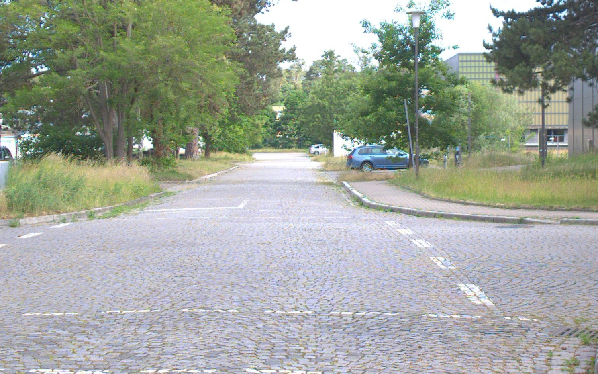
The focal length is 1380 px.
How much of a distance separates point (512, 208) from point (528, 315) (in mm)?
18484

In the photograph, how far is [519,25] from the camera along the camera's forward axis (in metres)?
42.8

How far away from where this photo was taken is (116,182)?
117 feet

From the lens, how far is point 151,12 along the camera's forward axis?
57.5 meters

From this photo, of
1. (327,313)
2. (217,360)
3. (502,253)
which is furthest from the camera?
(502,253)

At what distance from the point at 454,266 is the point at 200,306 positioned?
15.8 ft

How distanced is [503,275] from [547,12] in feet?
103

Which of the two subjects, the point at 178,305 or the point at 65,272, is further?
the point at 65,272

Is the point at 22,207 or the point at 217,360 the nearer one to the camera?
the point at 217,360

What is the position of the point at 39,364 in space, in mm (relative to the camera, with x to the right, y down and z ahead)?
(-1759, 1193, 9358)

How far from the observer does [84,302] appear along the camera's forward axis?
13.0 m

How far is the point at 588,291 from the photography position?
560 inches

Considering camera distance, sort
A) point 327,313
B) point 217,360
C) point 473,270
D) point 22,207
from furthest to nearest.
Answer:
point 22,207
point 473,270
point 327,313
point 217,360

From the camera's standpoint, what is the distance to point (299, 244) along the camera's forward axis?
19758mm

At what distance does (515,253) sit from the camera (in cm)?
1826

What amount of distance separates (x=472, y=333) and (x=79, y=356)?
11.0ft

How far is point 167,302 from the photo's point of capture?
42.2ft

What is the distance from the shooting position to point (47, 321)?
460 inches

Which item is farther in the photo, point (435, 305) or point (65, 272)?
point (65, 272)

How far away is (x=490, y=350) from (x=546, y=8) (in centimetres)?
3651

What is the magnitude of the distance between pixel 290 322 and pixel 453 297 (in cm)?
261

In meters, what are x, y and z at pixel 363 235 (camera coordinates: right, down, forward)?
(1.02, 0.77, 21.96)

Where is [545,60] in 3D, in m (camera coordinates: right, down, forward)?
(7.45, -3.79, 41.42)
